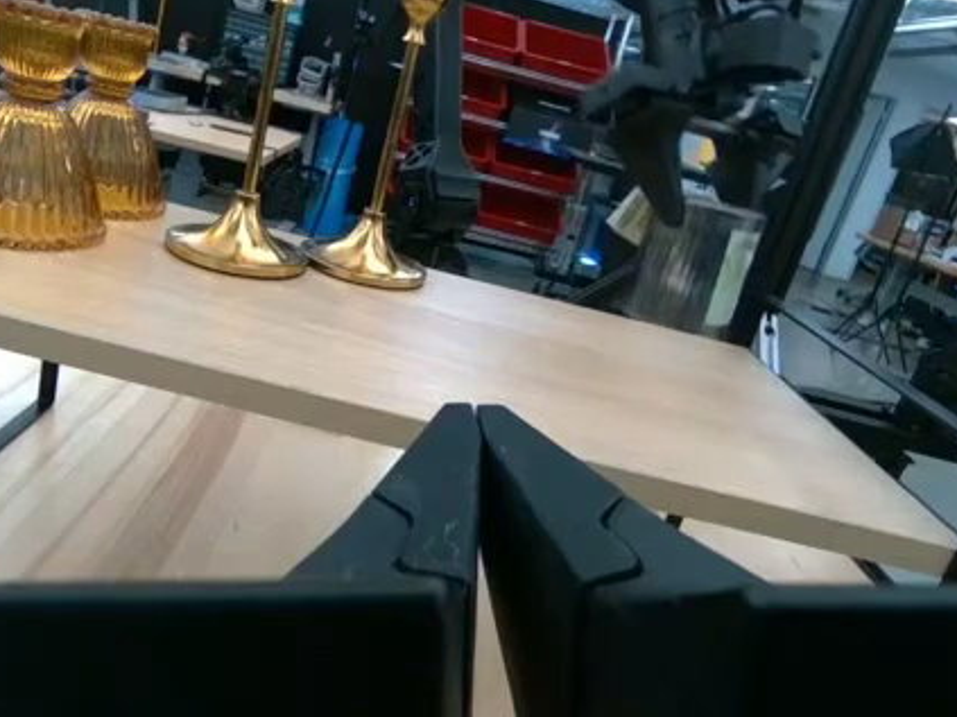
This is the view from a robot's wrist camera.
1. State whether the gold candle holder at [14, 197] appears left or right of the gripper.
left
2. How far back from the lens is the gold candle holder at [14, 197]?
28.8 centimetres
